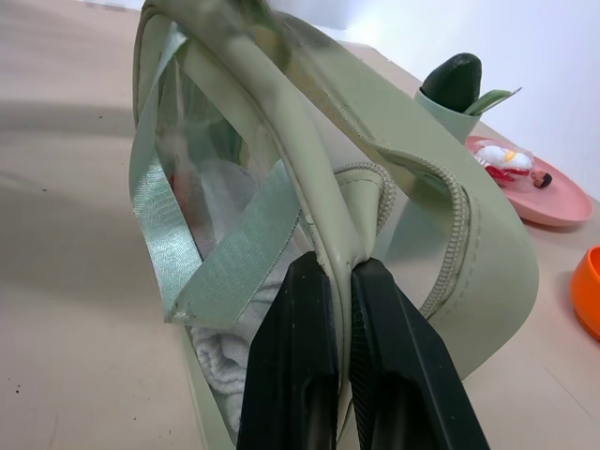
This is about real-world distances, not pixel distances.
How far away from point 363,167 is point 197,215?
0.114m

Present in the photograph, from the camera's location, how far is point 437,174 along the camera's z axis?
0.099 m

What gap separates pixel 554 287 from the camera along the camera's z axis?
34.2 cm

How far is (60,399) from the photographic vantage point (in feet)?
0.572

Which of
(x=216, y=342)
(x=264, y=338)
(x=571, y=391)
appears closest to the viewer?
(x=264, y=338)

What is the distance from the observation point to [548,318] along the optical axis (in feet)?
1.013

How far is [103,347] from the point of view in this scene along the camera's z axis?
0.650ft

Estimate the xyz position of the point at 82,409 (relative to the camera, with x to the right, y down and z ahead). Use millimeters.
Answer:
(-101, 88, 174)

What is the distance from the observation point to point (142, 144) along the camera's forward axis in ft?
0.633

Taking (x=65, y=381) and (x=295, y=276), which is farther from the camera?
(x=65, y=381)

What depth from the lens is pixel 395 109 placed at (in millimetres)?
124

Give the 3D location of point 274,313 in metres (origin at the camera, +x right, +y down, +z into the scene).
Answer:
(-0.004, 0.017, 0.069)

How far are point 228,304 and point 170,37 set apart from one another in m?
0.134

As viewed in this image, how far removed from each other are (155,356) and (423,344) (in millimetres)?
176

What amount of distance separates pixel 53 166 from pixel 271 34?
0.804 feet

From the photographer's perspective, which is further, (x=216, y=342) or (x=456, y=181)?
(x=216, y=342)

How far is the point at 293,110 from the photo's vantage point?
0.340 feet

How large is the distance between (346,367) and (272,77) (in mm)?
84

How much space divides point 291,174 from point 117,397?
0.513ft

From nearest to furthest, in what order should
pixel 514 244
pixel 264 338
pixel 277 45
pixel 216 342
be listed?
pixel 264 338
pixel 514 244
pixel 277 45
pixel 216 342

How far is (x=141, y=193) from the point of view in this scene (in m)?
0.195

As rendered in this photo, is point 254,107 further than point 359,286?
Yes

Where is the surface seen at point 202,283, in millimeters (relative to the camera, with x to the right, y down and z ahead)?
(-30, 19, 120)
